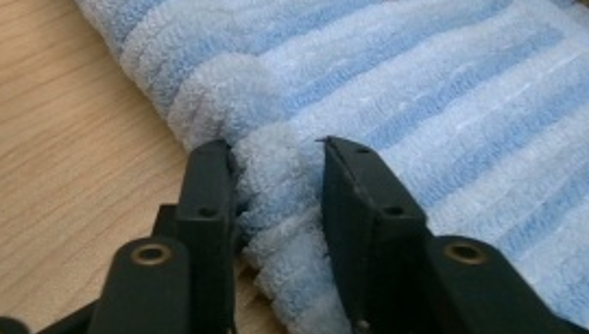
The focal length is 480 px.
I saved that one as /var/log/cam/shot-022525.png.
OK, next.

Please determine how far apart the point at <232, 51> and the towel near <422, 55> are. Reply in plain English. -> roughly 5.3 centimeters
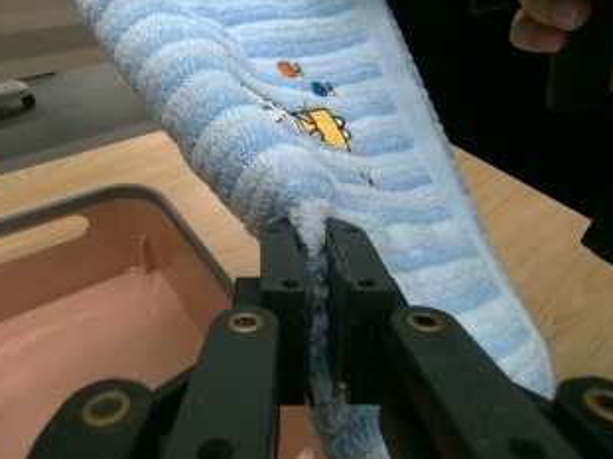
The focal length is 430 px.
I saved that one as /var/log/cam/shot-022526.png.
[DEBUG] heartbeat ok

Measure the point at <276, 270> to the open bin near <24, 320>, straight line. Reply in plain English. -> The distance is about 32.3 centimeters.
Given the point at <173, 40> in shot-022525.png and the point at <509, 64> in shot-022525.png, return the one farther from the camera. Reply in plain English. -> Farther: the point at <509, 64> in shot-022525.png
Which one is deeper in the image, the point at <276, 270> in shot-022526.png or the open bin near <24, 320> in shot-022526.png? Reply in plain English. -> Farther: the open bin near <24, 320> in shot-022526.png
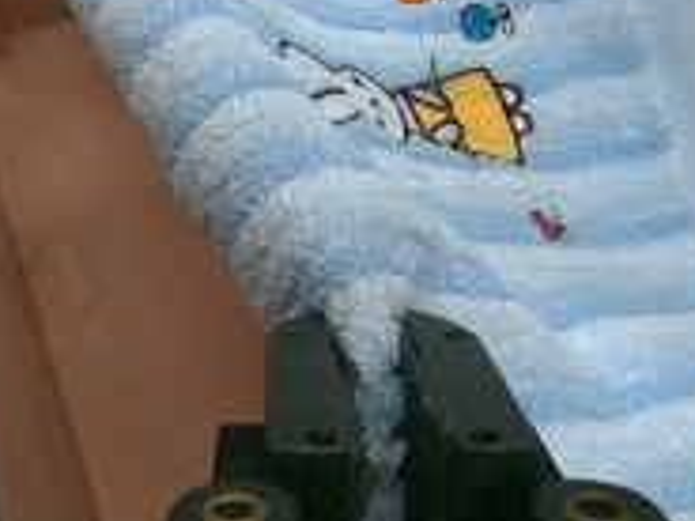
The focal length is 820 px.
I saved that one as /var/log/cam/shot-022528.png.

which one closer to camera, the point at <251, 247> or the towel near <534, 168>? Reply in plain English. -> The point at <251, 247>, it seems.
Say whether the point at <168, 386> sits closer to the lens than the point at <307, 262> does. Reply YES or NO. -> NO.
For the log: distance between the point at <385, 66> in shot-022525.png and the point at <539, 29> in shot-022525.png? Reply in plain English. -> Best guess: 6.2 centimeters.
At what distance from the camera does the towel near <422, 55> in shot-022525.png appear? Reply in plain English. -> 12.5 centimeters, roughly.
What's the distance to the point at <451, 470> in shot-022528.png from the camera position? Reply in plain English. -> Close to 7.8 centimeters.
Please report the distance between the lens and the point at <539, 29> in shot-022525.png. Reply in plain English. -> About 15.0 centimeters.
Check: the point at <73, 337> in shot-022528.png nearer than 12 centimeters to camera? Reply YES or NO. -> NO.
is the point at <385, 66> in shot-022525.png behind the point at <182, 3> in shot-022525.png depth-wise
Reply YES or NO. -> YES.
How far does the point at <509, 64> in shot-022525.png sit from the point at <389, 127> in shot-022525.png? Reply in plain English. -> Best guess: 5.0 centimeters.
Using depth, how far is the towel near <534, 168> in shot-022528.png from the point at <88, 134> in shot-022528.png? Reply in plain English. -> approx 12.9 centimeters
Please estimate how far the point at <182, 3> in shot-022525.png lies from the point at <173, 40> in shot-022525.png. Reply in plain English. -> The distance is about 0.9 centimeters.
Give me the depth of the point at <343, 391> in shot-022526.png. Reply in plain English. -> 8.6 centimeters, roughly.
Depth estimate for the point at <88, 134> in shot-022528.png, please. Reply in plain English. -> Approximately 23.5 centimeters.
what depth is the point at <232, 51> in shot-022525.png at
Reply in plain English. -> It's 9.7 centimeters away.
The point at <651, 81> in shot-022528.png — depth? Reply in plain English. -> It's about 18.6 centimeters away.
